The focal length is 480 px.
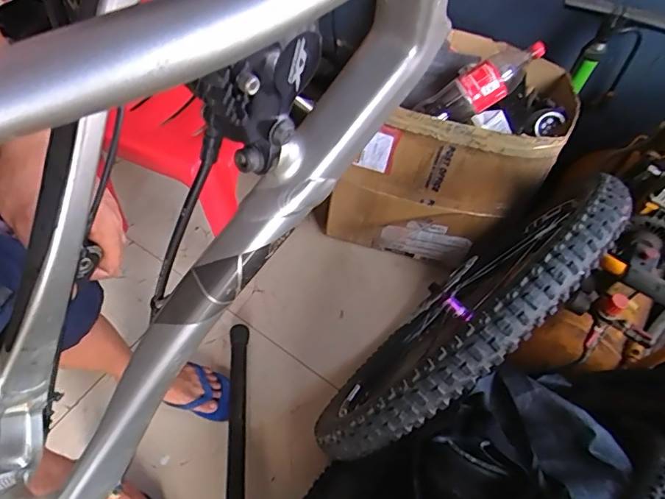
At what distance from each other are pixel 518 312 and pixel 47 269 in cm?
48.8

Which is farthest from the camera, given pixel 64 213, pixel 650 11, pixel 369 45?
pixel 650 11

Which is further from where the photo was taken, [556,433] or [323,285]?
[323,285]

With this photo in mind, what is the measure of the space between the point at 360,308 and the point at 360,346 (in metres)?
0.113

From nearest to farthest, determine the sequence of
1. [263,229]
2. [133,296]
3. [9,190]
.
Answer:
[263,229] < [9,190] < [133,296]

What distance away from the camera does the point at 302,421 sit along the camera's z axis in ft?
3.640

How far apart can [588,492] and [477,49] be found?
0.954 meters

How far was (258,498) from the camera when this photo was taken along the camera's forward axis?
102.3 centimetres

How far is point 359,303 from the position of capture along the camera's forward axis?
1.319 metres

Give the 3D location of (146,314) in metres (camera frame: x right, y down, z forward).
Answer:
(-0.476, 0.166, 1.233)

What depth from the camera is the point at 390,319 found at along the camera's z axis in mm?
1287

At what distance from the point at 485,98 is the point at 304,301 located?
0.663 m

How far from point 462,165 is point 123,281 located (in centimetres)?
88.6

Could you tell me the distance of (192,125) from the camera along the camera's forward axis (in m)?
0.897

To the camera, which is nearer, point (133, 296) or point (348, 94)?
point (348, 94)

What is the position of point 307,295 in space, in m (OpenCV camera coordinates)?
(-0.066, 0.124, 1.300)

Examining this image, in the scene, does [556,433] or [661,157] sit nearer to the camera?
[556,433]

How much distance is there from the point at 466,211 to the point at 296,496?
0.730 meters

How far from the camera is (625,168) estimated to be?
39.98 inches

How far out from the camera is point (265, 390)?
1133mm

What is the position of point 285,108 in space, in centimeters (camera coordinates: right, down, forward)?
(-1.7, -5.1, 17.5)

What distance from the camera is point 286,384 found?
115.4 cm

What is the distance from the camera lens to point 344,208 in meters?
1.252
